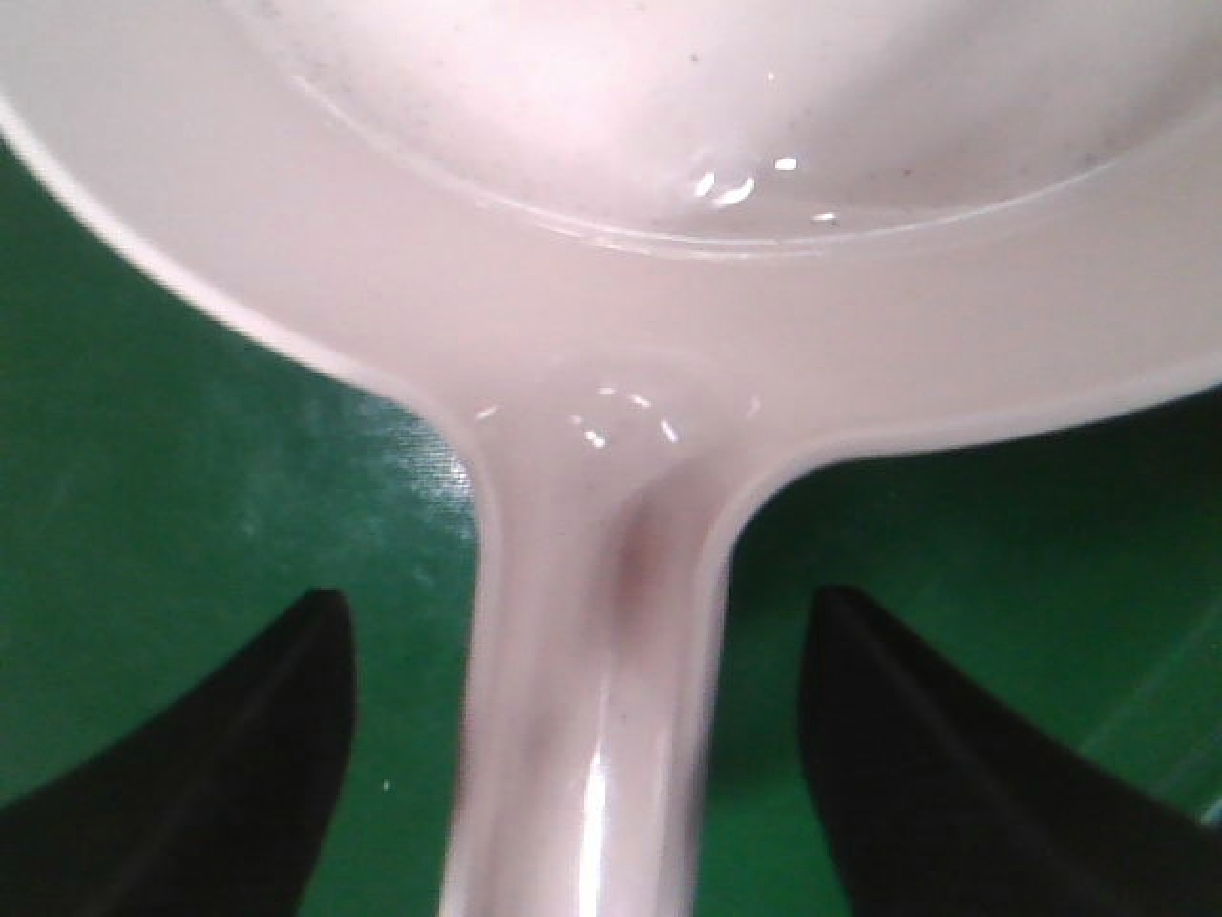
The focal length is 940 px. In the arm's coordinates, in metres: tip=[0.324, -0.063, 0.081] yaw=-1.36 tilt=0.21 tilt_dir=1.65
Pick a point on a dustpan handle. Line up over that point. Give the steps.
Dustpan handle: at (583, 767)
Where the gripper would land: (588, 654)
Gap right in the image ~ 0.002 m
Gap up in the image ~ -0.006 m
Image right, in the arm's axes = (cos(yaw), sin(yaw)) = (cos(-1.36), sin(-1.36)) = (0.209, -0.978)
Image up, in the arm's axes = (-sin(yaw), cos(yaw)) = (0.978, 0.209)
Move = gap right * image right + gap up * image up = 0.002 * (0.209, -0.978) + (-0.006) * (0.978, 0.209) = (-0.005, -0.003) m
Target = tip + move = (0.324, -0.063) + (-0.005, -0.003) = (0.319, -0.066) m
Distance to move = sqrt((-0.005)**2 + (-0.003)**2) = 0.006 m
Already lined up (within 0.02 m)? 0.006 < 0.02, so yes
